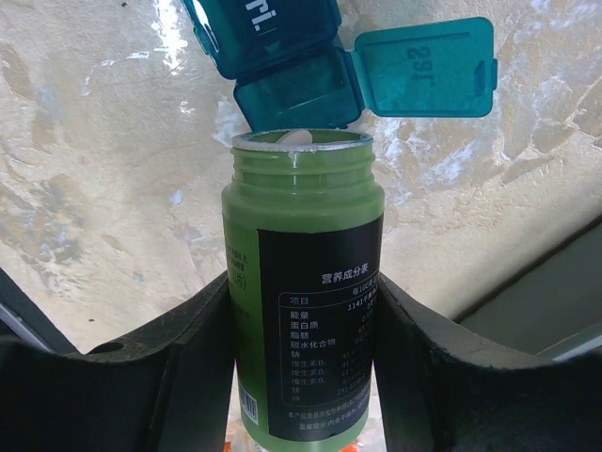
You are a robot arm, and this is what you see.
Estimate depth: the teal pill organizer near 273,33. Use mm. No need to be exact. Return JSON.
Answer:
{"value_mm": 105}
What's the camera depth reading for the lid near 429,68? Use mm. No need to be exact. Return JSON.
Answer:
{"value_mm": 103}
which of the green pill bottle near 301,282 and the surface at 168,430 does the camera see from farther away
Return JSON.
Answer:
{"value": "green pill bottle near 301,282"}
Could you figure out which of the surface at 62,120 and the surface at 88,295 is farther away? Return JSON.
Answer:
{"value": "surface at 88,295"}
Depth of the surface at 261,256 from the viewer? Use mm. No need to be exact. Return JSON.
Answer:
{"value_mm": 98}
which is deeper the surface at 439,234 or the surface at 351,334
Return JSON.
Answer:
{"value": "surface at 439,234"}
